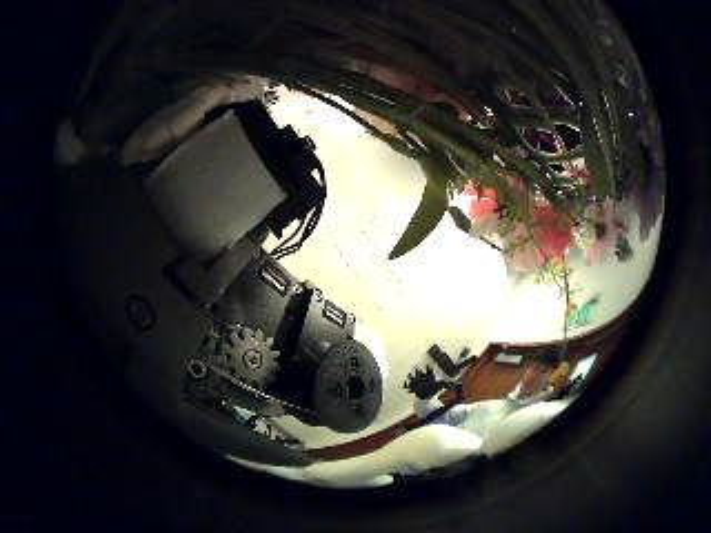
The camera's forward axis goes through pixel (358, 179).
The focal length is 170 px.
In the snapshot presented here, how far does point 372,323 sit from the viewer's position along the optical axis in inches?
41.36

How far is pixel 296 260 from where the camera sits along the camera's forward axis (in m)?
1.247
